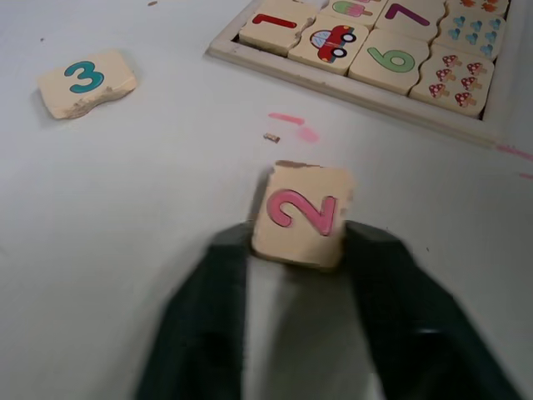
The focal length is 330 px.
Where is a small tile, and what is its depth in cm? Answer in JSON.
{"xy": [330, 43], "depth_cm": 14.9}
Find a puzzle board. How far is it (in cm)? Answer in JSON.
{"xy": [472, 112], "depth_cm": 13.1}
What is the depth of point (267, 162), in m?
0.121
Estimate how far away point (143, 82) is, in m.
0.142
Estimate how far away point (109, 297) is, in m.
0.095
